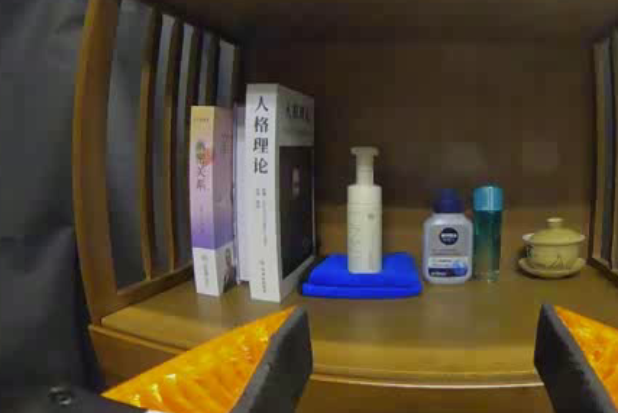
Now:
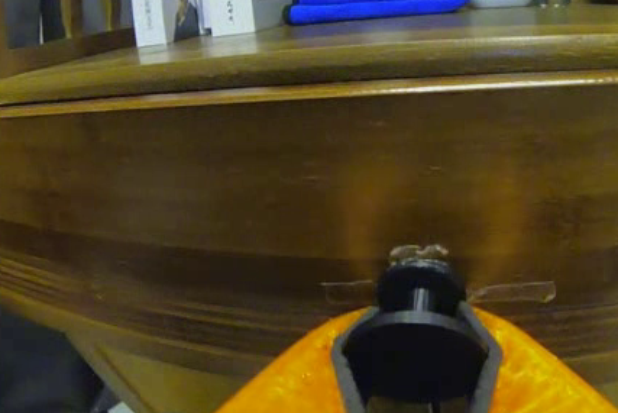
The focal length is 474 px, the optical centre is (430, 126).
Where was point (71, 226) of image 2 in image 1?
out of view
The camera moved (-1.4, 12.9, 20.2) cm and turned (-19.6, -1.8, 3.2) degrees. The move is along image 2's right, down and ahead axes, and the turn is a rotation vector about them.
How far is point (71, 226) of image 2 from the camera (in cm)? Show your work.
In image 1: out of view, so can't triangulate
Depth by eye ≈ 16.9 cm
